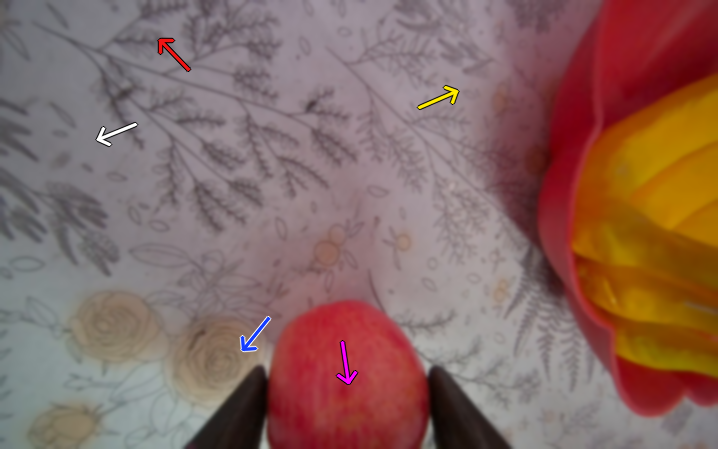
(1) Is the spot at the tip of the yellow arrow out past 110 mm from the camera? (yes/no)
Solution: Yes
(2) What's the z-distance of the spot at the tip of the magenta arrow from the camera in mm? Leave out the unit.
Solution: 73
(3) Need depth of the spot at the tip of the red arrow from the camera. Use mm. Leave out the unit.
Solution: 96
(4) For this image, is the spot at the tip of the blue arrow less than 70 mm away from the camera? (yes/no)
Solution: No
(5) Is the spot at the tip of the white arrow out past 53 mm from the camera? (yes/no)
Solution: Yes
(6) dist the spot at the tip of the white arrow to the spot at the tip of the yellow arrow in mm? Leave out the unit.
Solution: 164
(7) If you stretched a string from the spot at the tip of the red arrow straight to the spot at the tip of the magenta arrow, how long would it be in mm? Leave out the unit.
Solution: 133
